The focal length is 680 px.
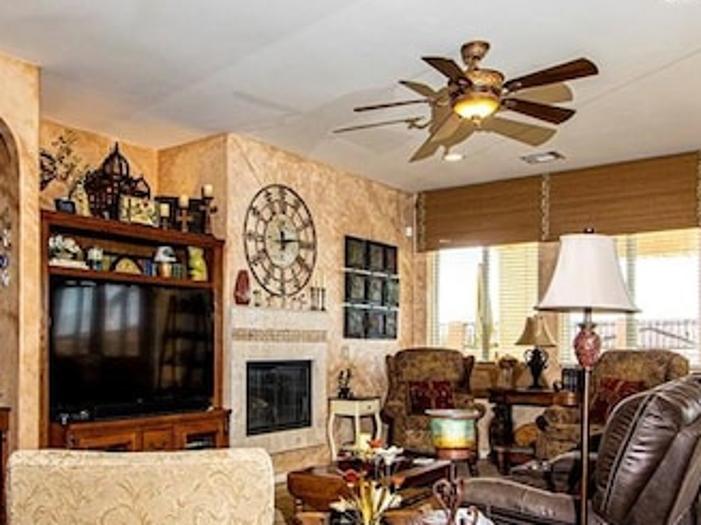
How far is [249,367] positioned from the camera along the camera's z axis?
18.6 ft

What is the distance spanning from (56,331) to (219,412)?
1.42m

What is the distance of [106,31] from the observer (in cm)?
384

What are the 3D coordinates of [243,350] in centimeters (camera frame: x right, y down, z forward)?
(-89, 74, 558)

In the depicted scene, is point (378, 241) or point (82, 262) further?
point (378, 241)

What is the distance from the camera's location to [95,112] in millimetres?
5229

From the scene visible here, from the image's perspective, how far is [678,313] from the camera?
6.30m

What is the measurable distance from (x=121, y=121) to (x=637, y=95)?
3.81 m

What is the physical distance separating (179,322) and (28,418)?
56.8 inches

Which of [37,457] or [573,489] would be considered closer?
[37,457]

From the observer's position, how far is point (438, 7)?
11.7 feet

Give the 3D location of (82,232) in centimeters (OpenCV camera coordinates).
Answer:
(-188, -20, 478)

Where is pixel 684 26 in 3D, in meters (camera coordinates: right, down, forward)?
(1.78, -1.24, 3.81)

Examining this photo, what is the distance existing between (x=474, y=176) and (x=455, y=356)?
1.85 m

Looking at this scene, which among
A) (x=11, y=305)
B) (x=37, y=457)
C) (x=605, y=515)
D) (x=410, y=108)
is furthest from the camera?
(x=410, y=108)

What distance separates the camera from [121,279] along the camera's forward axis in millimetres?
4797

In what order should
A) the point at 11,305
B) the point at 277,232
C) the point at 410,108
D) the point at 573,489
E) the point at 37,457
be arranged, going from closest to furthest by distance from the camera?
1. the point at 37,457
2. the point at 573,489
3. the point at 11,305
4. the point at 410,108
5. the point at 277,232

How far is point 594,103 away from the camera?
4971 millimetres

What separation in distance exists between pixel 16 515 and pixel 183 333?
3.72 meters

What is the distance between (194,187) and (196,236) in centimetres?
77

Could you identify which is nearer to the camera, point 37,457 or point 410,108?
point 37,457

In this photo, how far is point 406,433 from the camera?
6257 millimetres

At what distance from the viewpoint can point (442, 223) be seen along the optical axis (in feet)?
24.9
